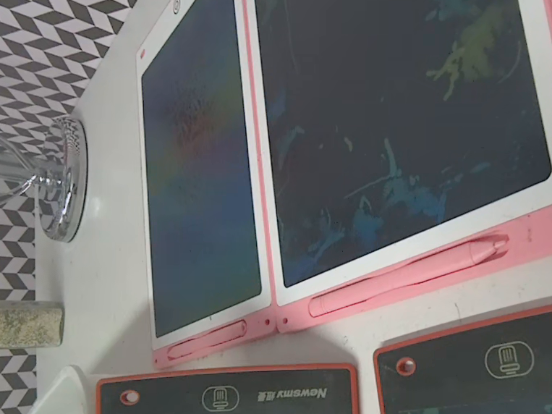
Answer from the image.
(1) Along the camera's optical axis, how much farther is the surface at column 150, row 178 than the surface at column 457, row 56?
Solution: 25.1 cm
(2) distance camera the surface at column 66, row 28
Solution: 57.0 cm
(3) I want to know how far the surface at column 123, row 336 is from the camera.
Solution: 49.4 cm
